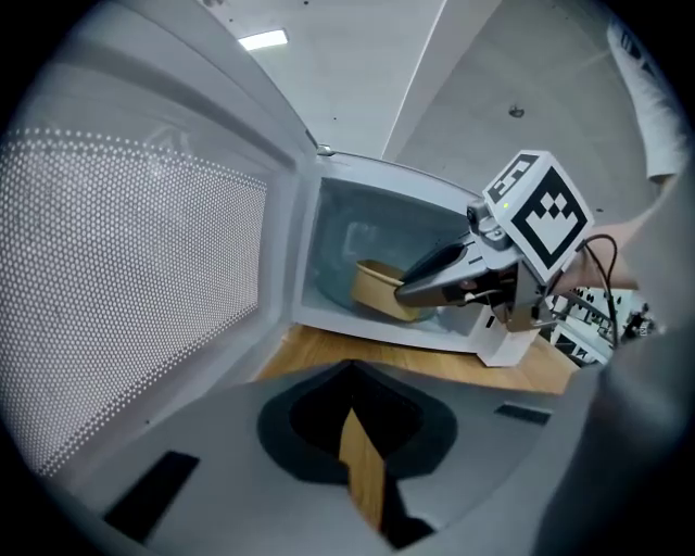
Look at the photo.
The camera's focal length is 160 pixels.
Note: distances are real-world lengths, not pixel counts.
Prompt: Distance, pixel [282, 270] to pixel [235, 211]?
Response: The distance separating pixel [282, 270] and pixel [235, 211] is roughly 84 mm.

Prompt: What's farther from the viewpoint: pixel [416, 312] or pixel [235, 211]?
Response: Of the pair pixel [416, 312] and pixel [235, 211], the one farther out is pixel [416, 312].

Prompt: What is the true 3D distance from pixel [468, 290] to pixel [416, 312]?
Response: Between pixel [468, 290] and pixel [416, 312], the distance is 79 mm.

